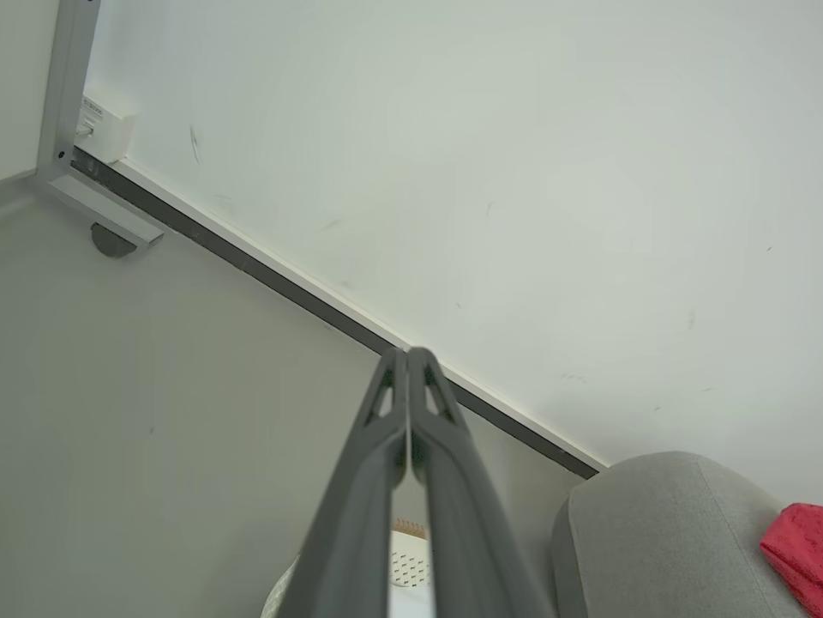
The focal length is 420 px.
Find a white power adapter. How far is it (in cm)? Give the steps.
Position in the image: (105, 127)
Edges: (95, 157), (110, 103)
Size in pixels = √((110 − 95)² + (157 − 103)²) = 56 px
True size ≈ 9.4 cm
Distance = focal length × true size / size in pixels = 420 × 9.4 / 56 = 70.5 cm
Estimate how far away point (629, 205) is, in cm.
65.9
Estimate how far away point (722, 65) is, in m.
0.541
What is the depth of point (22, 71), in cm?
47.1
